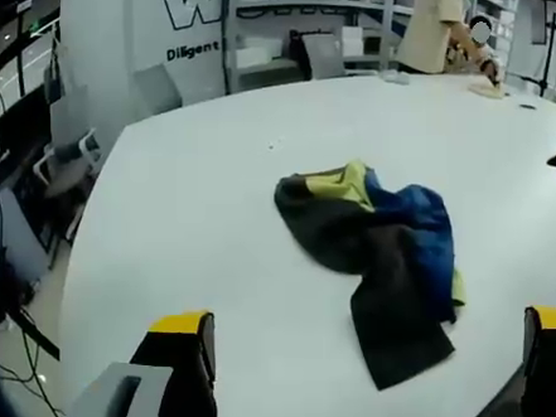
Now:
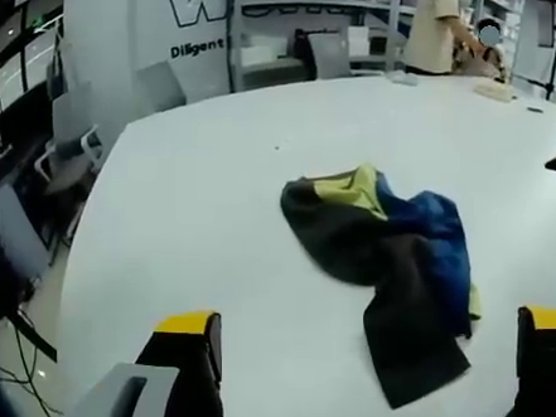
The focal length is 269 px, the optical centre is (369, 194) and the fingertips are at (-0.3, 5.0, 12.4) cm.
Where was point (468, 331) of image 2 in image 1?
[452, 317]
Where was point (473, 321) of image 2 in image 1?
[457, 307]
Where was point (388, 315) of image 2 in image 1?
[374, 302]
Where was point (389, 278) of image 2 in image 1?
[374, 265]
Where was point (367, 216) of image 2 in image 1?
[356, 208]
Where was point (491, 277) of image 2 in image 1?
[488, 277]
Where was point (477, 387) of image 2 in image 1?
[461, 371]
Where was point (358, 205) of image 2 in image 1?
[347, 199]
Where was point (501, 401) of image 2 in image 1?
[486, 386]
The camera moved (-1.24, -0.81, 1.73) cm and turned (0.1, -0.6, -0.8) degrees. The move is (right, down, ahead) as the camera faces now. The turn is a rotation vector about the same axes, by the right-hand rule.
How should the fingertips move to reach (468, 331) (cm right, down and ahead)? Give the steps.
In image 1: (452, 317)
Lens distortion: too large to triangulate
Depth by eye ~ 23.8 cm
Right of the camera ~ 10.3 cm
Down from the camera ~ 14.3 cm
Offset = (right, down, depth) - fingertips = (10.3, 14.3, 23.8) - (-0.3, 5.0, 12.4) = (10.6, 9.3, 11.4) cm
If I closed now, would that point be between the fingertips? no
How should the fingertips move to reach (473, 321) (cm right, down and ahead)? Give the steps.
In image 1: (457, 307)
Lens distortion: too large to triangulate
Depth by eye ~ 25.7 cm
Right of the camera ~ 11.5 cm
Down from the camera ~ 14.1 cm
Offset = (right, down, depth) - fingertips = (11.5, 14.1, 25.7) - (-0.3, 5.0, 12.4) = (11.8, 9.1, 13.3) cm
If I closed now, would that point be between the fingertips? no
